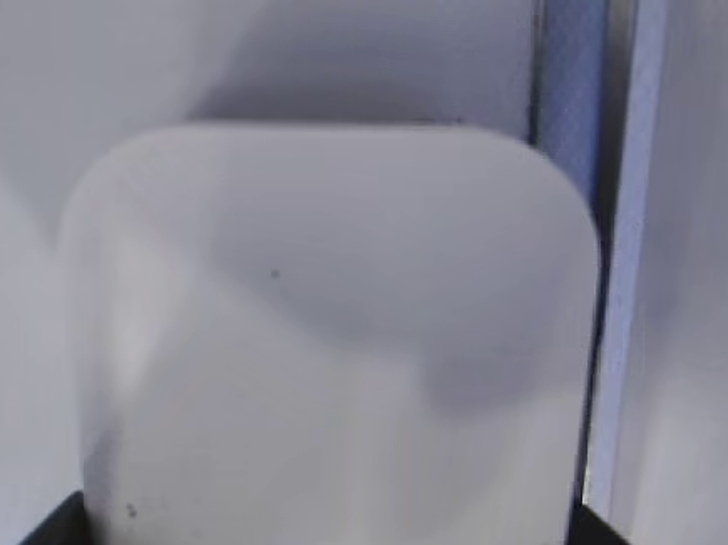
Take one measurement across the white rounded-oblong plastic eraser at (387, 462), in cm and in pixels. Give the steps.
Actual size ≈ 6.2 cm
Edge pixels: (86, 462), (576, 462)
Apparent size = 576 − 86 = 490 px
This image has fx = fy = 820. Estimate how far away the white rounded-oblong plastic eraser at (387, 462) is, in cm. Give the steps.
Distance from the camera = focal length × actual size / apparent size = 820 × 6.2 / 490 = 10.4 cm
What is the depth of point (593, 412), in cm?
15.8
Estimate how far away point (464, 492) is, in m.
0.104
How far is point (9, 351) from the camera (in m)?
0.142
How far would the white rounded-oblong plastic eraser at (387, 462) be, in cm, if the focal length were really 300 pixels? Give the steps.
Distance from the camera = focal length × actual size / apparent size = 300 × 6.2 / 490 = 3.8 cm
